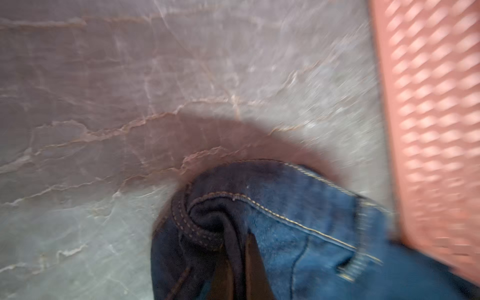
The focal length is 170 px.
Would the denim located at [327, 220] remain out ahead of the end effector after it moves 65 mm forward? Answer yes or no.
no
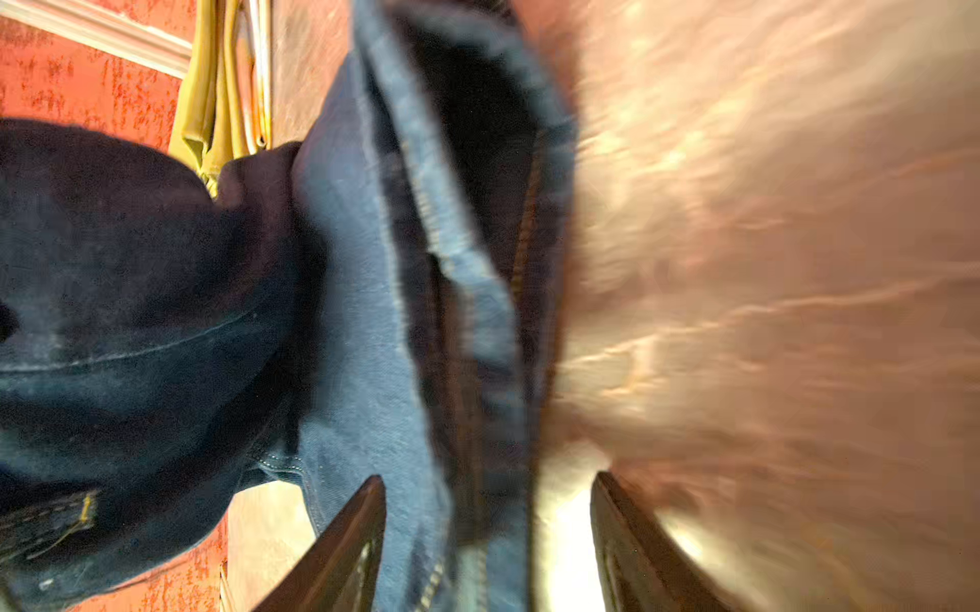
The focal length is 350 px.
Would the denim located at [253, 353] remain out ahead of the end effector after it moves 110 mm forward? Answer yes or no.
no
